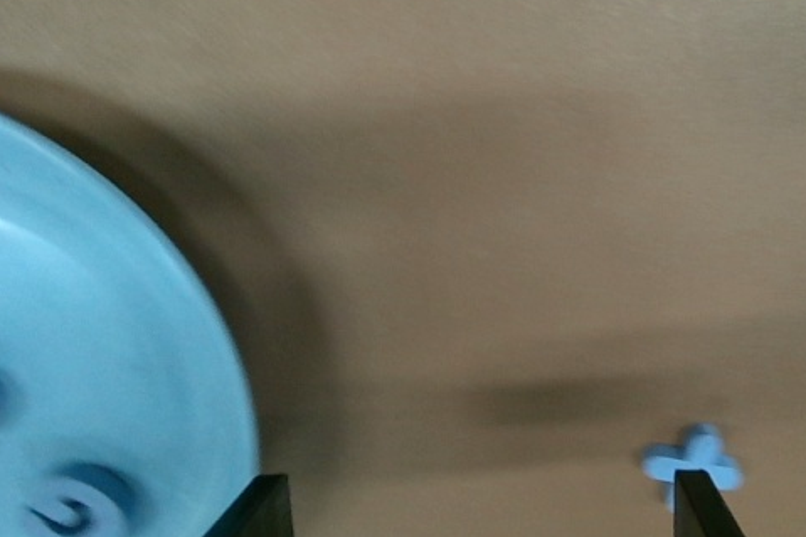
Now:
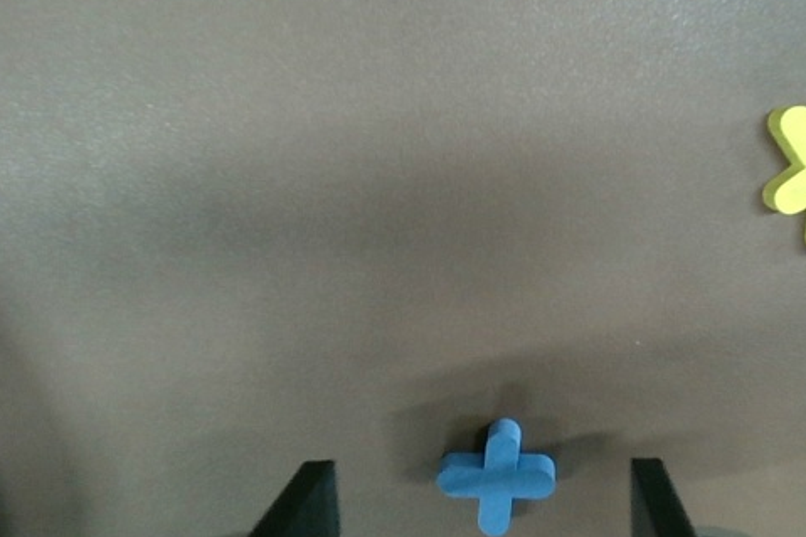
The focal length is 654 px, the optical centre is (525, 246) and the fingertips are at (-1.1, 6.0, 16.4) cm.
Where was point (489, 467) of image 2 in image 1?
[691, 461]
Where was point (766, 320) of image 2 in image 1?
out of view
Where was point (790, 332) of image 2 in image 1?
out of view
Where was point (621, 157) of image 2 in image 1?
out of view
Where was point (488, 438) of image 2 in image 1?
[690, 438]
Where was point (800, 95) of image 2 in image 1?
out of view
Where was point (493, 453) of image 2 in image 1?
[695, 451]
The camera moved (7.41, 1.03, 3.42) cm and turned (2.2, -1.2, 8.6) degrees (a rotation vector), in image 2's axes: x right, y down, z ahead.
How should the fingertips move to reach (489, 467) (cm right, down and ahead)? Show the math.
In image 1: (691, 461)
Lens distortion: small
Corrected for the turn = (691, 461) rotated by (-2.2, 1.2, -8.6) degrees = (741, 462)
Disparity in x = 741 − 489 = 252 px
Pixels from centre = 741 − 525 = 216 px
Depth = (focal length × move right − pixels from centre × move ahead) / disparity = (654 × 7.41 − 216 × 3.42) / 252 = (4846.14 − 738.72) / 252 = 4107.42 / 252 = 16.3 cm
Right of the camera = (x − centre x) × depth / focal length = (489 − 525) × 16.3 / 654 = -0.9 cm
Down from the camera = (y − centre y) × depth / focal length = (467 − 246) × 16.3 / 654 = 5.5 cm
From the fingertips = (right, down, depth) − fingertips = (-0.9, 5.5, 16.3) − (-1.1, 6.0, 16.4) = (0.2, -0.5, -0.1) cm
Would the fingertips close on that exact spot? yes
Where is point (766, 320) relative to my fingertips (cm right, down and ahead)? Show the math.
In image 1: out of view, so can't triangulate
Estimated depth ≈ 16.2 cm
Right of the camera = (x − centre x) × depth / focal length = (766 − 525) × 16.2 / 654 = 6.0 cm
Down from the camera = (y − centre y) × depth / focal length = (320 − 246) × 16.2 / 654 = 1.8 cm
From the fingertips = (right, down, depth) − fingertips = (6.0, 1.8, 16.2) − (-1.1, 6.0, 16.4) = (7.1, -4.2, -0.2) cm
Would the fingertips close on that exact spot? no
